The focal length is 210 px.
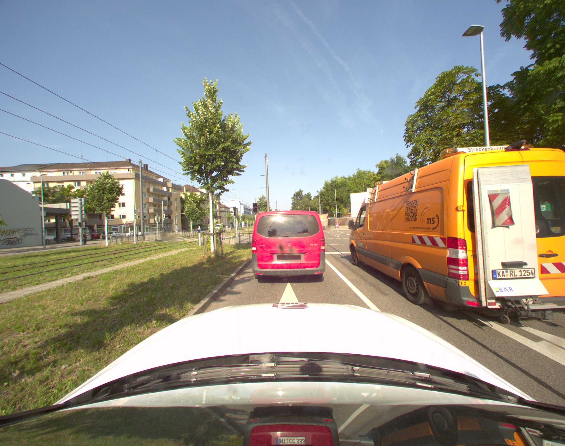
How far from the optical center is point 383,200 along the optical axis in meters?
5.30

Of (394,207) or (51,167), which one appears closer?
(394,207)

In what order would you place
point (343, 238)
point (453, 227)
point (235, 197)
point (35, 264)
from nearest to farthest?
point (453, 227), point (35, 264), point (343, 238), point (235, 197)

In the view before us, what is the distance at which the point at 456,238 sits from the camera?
9.40 feet

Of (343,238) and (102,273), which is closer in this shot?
(102,273)

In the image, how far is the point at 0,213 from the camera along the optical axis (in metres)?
21.4

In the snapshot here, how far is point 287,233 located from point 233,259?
3903mm

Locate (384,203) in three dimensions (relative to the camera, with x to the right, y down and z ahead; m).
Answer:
(2.49, -0.48, 5.20)

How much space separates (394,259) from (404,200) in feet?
4.23

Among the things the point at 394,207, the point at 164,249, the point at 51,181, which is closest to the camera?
the point at 394,207

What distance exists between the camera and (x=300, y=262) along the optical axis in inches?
200

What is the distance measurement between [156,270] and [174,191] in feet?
231

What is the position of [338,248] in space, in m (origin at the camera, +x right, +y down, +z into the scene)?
(3.21, 1.47, 12.20)

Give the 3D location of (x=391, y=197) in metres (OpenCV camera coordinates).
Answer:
(2.51, -0.58, 4.89)

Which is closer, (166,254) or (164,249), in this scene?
(166,254)

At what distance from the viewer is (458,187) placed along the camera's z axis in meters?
3.04

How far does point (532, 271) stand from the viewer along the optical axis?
259 centimetres

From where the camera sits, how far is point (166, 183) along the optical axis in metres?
70.3

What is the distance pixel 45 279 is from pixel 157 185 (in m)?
64.2

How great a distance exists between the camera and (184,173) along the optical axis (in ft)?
27.8

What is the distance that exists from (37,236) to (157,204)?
33.1m

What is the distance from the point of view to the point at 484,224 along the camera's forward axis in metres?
2.79

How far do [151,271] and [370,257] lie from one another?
21.6 feet
